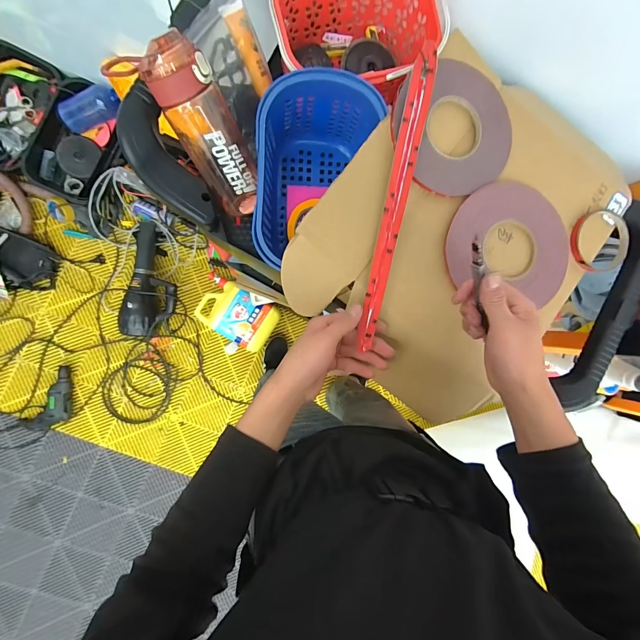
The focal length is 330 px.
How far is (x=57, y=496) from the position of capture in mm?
1193

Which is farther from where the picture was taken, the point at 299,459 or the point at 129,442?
the point at 129,442

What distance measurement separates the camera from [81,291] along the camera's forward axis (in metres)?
1.23

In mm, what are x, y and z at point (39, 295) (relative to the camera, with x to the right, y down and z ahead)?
(-1008, -88, 1189)

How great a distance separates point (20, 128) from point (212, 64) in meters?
1.13

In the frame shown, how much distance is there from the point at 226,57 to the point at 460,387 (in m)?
0.55

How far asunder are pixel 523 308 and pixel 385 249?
6.56 inches

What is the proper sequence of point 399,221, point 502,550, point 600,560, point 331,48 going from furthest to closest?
1. point 331,48
2. point 399,221
3. point 600,560
4. point 502,550

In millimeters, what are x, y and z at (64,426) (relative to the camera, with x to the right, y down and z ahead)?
(-907, 377, 1176)

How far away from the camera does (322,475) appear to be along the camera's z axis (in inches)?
13.77

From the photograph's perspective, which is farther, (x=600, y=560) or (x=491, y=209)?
(x=491, y=209)

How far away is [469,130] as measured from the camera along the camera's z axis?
45.0 centimetres

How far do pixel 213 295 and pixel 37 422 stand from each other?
2.446 ft

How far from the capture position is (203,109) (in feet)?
1.28

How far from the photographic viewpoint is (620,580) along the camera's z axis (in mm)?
285

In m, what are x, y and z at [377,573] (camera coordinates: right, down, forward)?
(0.039, 0.174, 0.227)

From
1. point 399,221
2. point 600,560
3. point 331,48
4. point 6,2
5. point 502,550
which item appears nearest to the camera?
point 502,550

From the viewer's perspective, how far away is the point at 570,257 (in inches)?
18.66

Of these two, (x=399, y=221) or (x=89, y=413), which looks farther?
(x=89, y=413)

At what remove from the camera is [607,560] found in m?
0.29

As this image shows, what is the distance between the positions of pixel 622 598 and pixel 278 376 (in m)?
0.36

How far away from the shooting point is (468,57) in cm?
44.9

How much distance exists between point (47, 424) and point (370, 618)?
1384 mm
